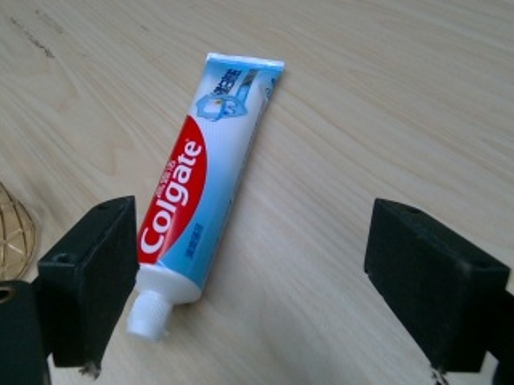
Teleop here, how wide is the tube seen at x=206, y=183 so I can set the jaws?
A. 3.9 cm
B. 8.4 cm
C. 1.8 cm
A
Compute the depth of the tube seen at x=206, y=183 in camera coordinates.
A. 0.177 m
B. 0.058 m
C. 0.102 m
A
